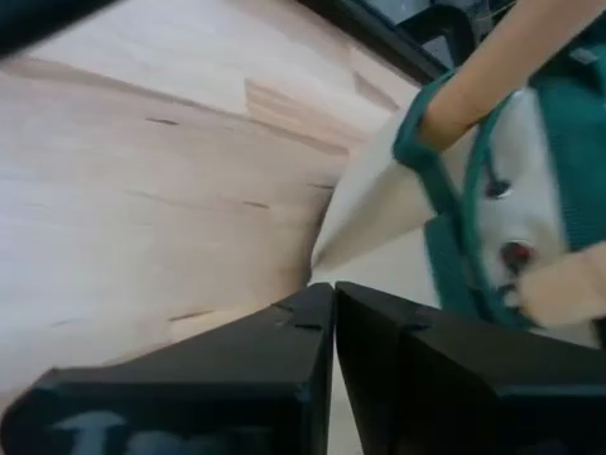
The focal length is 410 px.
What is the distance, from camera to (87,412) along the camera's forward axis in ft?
0.117

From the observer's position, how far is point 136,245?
0.149m

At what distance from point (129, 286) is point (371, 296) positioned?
9.5cm

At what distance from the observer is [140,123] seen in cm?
16.1

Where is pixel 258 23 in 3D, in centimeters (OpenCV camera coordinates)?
(-2.5, -11.5, 23.1)

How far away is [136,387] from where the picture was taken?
36 mm

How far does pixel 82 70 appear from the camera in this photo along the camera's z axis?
0.481ft

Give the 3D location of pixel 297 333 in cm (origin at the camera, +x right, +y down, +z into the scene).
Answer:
(-0.1, 1.6, 6.1)

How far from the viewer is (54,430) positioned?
3.6 centimetres

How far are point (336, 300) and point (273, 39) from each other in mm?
194

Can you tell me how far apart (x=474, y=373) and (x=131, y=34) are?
6.98 inches

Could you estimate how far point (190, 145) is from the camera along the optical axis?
0.177m

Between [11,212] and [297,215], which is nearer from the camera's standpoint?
[11,212]

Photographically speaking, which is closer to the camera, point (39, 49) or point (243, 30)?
point (39, 49)

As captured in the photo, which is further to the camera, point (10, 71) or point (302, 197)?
point (302, 197)

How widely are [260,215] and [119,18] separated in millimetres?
102

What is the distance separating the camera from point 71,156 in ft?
0.452
